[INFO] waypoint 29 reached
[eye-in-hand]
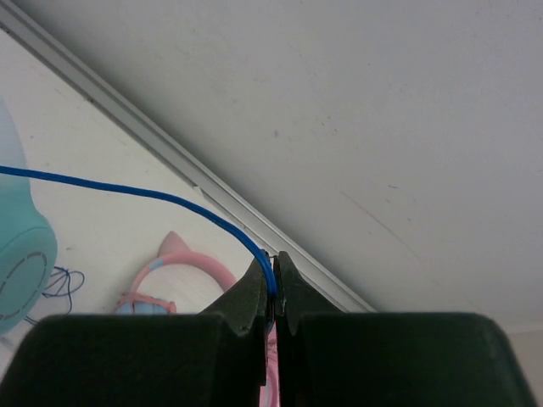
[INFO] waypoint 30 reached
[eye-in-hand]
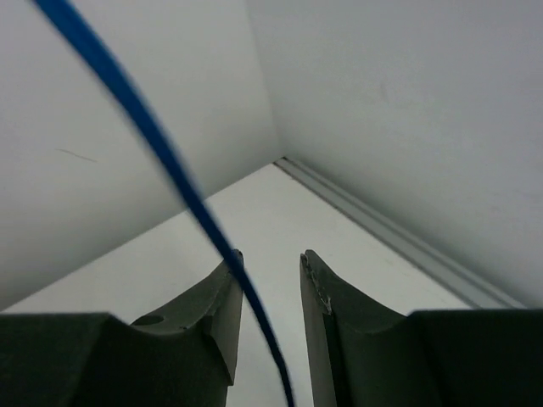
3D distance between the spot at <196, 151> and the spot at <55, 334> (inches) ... 30.6
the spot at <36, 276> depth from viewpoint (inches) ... 28.1
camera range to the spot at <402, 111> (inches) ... 18.5
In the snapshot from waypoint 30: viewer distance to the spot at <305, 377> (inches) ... 3.2
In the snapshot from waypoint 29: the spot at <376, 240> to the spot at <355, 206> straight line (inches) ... 3.0
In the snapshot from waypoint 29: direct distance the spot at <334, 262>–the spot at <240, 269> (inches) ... 7.8
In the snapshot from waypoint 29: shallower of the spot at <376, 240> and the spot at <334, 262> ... spot at <376, 240>
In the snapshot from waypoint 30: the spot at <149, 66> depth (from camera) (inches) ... 25.3
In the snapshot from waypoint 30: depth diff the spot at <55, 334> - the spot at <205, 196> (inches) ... -32.0
